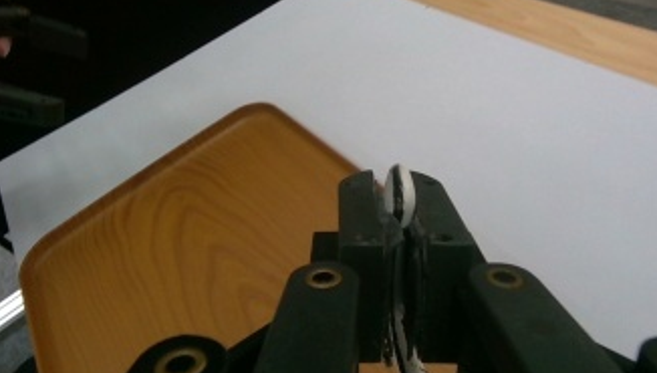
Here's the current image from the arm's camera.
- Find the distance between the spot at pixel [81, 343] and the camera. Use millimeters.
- 326 mm
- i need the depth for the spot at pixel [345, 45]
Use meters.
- 0.496 m
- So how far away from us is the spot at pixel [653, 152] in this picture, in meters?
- 0.304 m
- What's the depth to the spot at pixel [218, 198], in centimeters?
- 38.5 cm
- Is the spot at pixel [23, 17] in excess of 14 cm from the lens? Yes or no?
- yes
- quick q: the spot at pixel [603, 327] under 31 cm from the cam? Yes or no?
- yes
